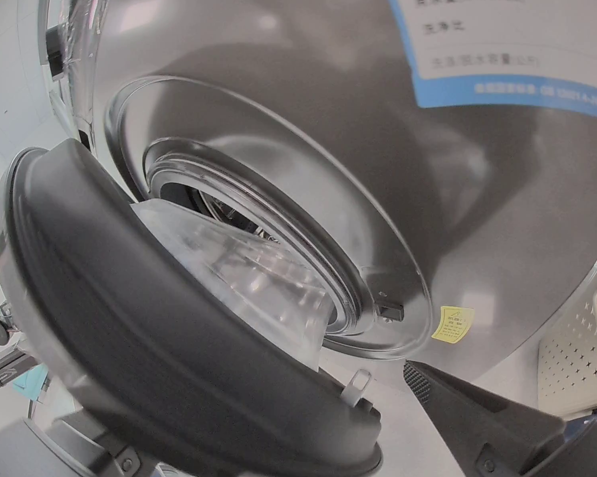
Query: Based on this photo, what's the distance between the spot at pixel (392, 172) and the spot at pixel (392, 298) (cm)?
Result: 10
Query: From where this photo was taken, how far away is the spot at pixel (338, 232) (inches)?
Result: 5
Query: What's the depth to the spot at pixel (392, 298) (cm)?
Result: 13
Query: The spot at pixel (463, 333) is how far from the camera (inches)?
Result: 4
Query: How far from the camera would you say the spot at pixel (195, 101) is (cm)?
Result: 9
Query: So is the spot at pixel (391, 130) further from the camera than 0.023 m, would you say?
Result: yep
